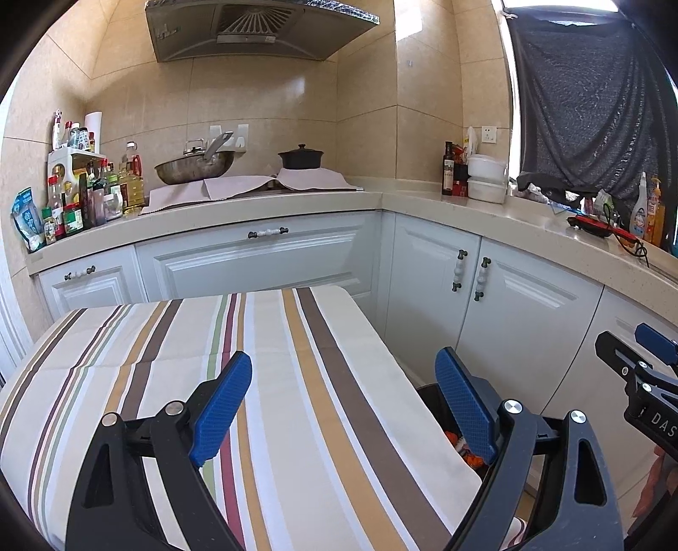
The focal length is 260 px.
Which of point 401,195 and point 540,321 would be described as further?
point 401,195

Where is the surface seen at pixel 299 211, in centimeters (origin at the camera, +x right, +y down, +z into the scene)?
(-12.6, -21.3, 73.0)

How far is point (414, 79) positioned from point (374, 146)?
1.211ft

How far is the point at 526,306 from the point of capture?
19.82 inches

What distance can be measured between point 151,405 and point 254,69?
4.569 feet

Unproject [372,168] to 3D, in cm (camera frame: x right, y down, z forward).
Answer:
(13.1, -51.5, 106.2)

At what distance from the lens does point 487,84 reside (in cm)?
81.3

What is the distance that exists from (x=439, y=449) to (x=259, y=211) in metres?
0.674

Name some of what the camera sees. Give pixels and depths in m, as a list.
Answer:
- striped bench (170, 339): 0.360 m

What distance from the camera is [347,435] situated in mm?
234

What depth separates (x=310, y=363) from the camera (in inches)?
13.33

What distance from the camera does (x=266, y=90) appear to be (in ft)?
3.196

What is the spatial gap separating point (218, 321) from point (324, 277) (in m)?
0.494

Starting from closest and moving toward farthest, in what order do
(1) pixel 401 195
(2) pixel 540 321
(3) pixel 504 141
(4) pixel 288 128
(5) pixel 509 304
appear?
(2) pixel 540 321 < (5) pixel 509 304 < (1) pixel 401 195 < (3) pixel 504 141 < (4) pixel 288 128

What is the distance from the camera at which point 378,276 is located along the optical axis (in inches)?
39.34

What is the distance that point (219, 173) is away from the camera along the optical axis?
2.522 feet

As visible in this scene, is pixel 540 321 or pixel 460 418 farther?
pixel 540 321

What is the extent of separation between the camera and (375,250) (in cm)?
94.6
